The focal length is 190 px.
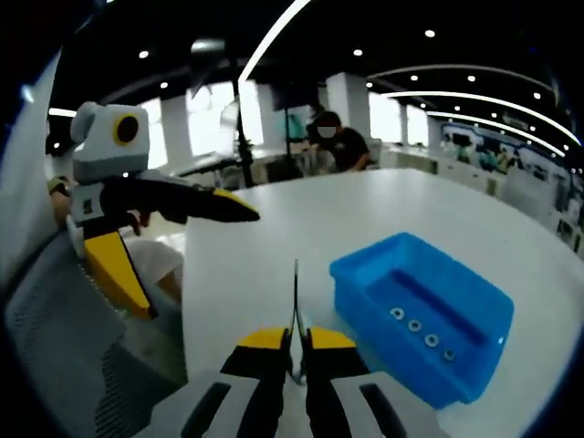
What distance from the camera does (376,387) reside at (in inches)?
1.79

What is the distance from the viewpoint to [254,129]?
3616mm

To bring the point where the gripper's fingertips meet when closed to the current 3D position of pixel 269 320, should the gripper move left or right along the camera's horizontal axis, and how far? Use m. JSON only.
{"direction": "left", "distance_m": 0.029}

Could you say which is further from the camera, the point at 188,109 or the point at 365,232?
the point at 188,109

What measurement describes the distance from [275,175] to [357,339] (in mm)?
2553

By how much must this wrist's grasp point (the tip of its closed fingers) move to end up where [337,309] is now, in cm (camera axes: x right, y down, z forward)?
(3.9, 1.6, 5.8)

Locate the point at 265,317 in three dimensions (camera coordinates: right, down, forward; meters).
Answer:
(-0.030, 0.086, 0.184)

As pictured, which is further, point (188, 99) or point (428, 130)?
point (428, 130)

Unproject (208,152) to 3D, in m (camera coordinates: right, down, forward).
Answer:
(-1.783, -1.663, 3.477)

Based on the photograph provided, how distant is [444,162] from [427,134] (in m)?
4.475

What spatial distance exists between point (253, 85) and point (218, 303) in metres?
4.461

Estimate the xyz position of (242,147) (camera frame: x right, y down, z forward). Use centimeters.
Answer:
(-23.1, -37.8, 77.1)

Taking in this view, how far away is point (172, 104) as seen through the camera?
2.713 meters

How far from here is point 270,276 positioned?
243 mm

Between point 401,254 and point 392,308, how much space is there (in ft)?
0.235

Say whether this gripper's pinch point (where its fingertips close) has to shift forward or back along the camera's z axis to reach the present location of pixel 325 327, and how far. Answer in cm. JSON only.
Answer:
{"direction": "forward", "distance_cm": 4.4}

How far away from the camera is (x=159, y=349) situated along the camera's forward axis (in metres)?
0.129

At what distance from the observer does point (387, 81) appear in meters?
3.081

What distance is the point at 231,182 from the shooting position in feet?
6.464

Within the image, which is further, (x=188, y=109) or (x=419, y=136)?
(x=419, y=136)

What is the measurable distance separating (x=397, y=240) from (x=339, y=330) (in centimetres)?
12.2

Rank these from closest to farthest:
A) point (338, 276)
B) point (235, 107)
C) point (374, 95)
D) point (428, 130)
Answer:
1. point (338, 276)
2. point (235, 107)
3. point (374, 95)
4. point (428, 130)

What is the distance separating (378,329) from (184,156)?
4.281 meters

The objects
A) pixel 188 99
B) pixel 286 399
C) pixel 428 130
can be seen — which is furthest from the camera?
pixel 428 130

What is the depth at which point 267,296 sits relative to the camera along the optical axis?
212mm

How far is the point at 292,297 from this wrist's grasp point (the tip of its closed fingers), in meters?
0.083

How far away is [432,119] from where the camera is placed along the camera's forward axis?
4.289 m
